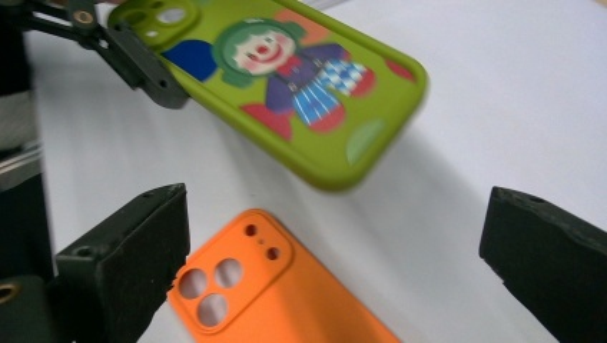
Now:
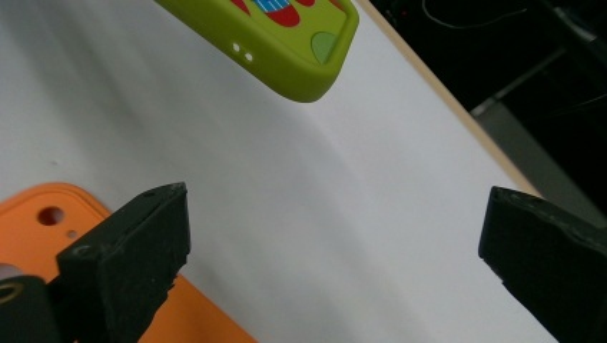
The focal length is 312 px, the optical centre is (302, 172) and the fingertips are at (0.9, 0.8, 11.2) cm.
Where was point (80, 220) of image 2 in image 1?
[267, 232]
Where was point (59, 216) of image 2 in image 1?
[256, 230]
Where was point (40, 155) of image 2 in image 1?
[246, 190]
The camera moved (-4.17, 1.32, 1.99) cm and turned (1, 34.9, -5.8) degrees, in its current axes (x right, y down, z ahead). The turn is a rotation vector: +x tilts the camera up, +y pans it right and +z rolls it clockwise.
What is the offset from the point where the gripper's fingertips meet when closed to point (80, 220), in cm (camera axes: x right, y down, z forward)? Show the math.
Match in image 1: (267, 232)
Lens distortion: small
Without the rotation = (267, 232) rotated by (-1, -34.9, 5.8) degrees = (18, 242)
Parallax in x = 18 - 80 = -62 px
Pixels from centre = 18 - 302 = -284 px
Depth = (focal length * move right - pixels from centre * move ahead) / parallax = (312 * (-4.17) - (-284) * 1.99) / (-62) = (-1301.04 - (-565.16)) / (-62) = -735.88 / (-62) = 11.9 cm
Right of the camera = (x - centre x) * depth / focal length = (80 - 302) * 11.9 / 312 = -8.5 cm
Down from the camera = (y - centre y) * depth / focal length = (220 - 172) * 11.9 / 312 = 1.8 cm
From the fingertips = (right, down, depth) - fingertips = (-8.5, 1.8, 11.9) - (0.9, 0.8, 11.2) = (-9.4, 1.0, 0.7) cm
Between the fingers? no
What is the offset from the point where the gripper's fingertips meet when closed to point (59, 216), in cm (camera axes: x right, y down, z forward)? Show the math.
Match in image 1: (256, 230)
Lens distortion: small
Without the rotation = (256, 230) rotated by (-1, -34.9, 5.8) degrees = (-2, 239)
Parallax in x = -2 - 59 = -61 px
Pixels from centre = -2 - 302 = -304 px
Depth = (focal length * move right - pixels from centre * move ahead) / parallax = (312 * (-4.17) - (-304) * 1.99) / (-61) = (-1301.04 - (-604.96)) / (-61) = -696.08 / (-61) = 11.4 cm
Right of the camera = (x - centre x) * depth / focal length = (59 - 302) * 11.4 / 312 = -8.9 cm
Down from the camera = (y - centre y) * depth / focal length = (216 - 172) * 11.4 / 312 = 1.6 cm
From the fingertips = (right, down, depth) - fingertips = (-8.9, 1.6, 11.4) - (0.9, 0.8, 11.2) = (-9.8, 0.8, 0.2) cm
Between the fingers? no
